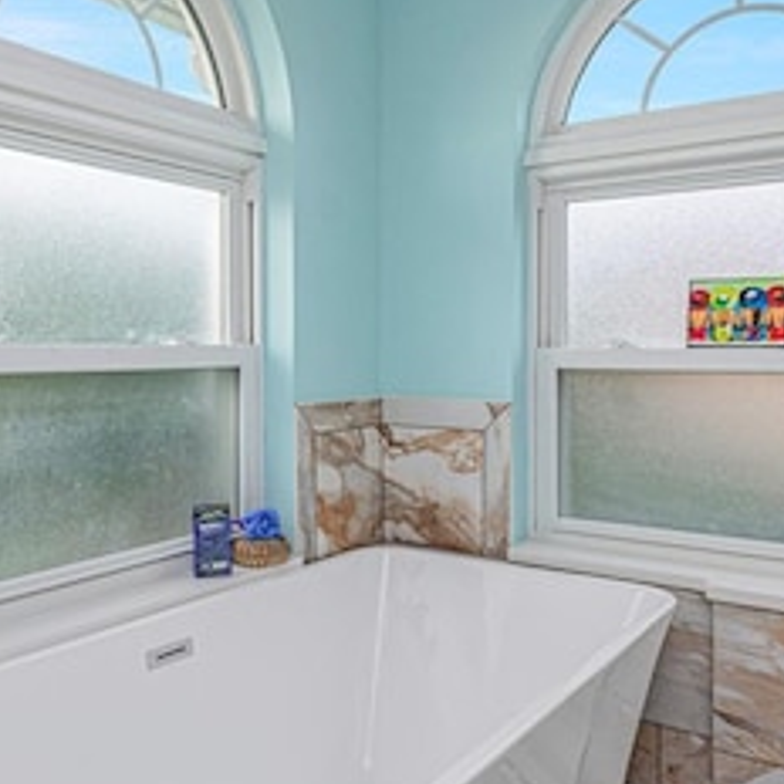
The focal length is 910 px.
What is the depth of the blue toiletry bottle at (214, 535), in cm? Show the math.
Endpoints: (212, 502), (212, 578)
Real size ≈ 18.9 cm
Apparent size = 578 - 502 = 76 px
Depth = focal length · real size / apparent size = 910 · 18.9 / 76 = 226.3 cm
